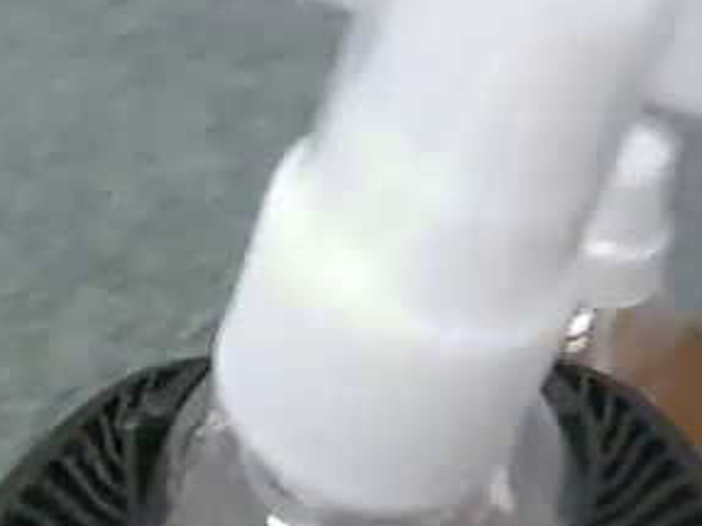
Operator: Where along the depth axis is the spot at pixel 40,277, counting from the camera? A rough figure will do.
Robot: 17 inches
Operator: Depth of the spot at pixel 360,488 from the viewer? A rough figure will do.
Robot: 4 inches
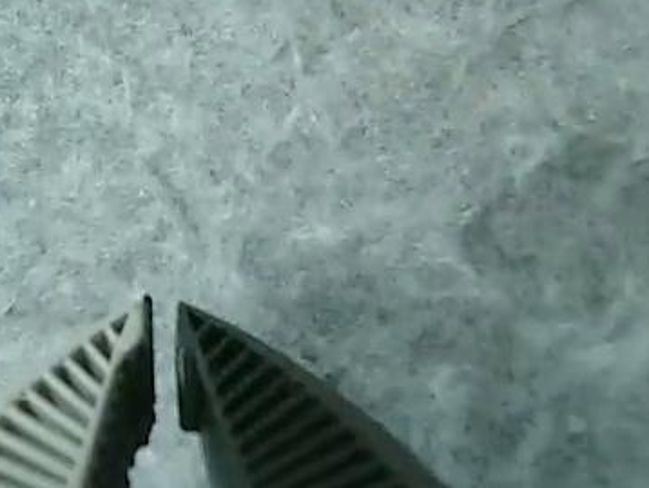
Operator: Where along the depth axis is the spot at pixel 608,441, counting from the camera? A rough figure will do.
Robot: 6 inches
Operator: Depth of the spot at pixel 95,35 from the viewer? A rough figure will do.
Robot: 7 inches
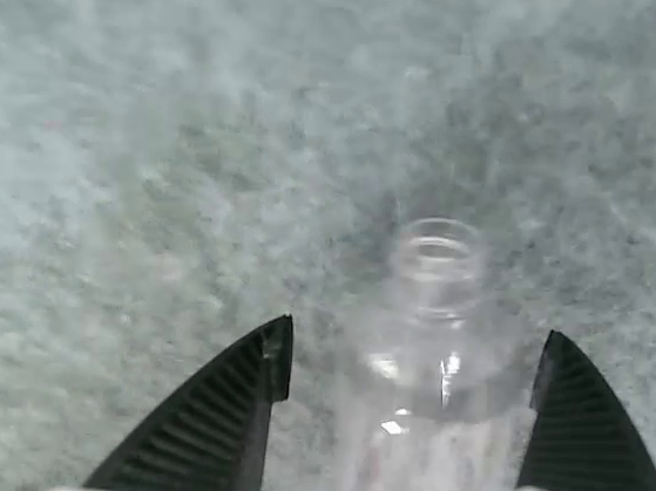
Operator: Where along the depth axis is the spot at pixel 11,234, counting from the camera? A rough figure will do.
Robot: 6 inches
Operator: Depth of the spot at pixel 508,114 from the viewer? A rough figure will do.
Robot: 5 inches
